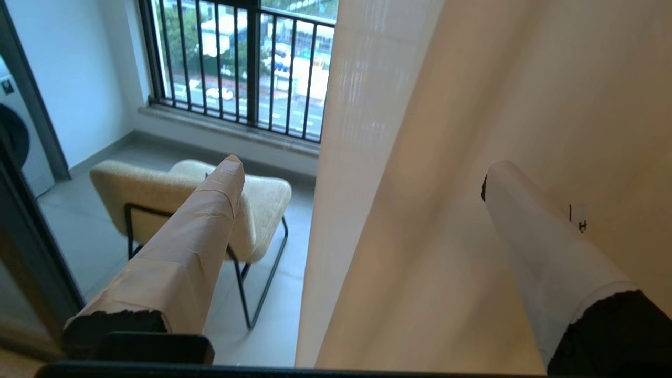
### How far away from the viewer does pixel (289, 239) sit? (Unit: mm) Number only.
2007

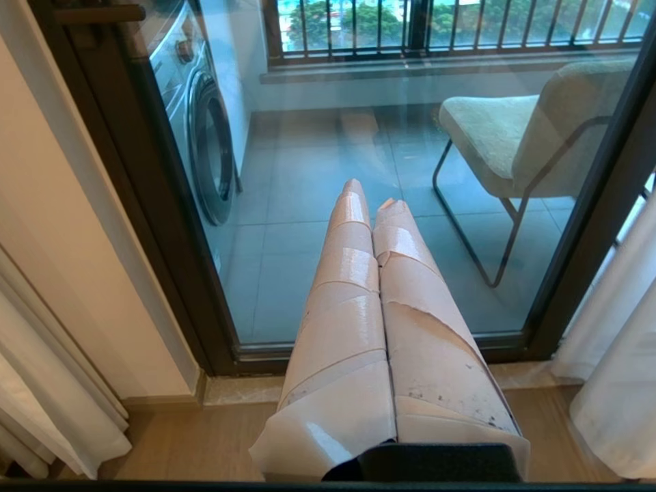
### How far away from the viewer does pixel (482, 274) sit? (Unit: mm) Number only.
1147

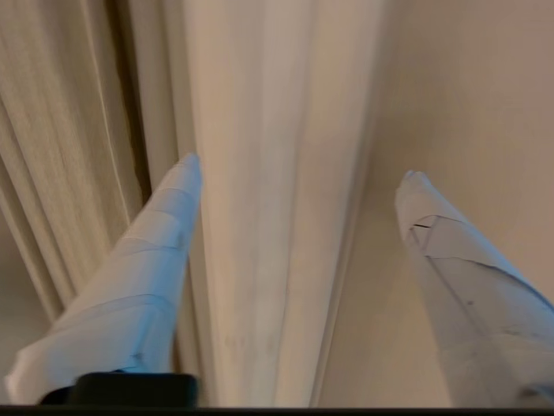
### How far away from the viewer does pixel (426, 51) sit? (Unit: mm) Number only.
278

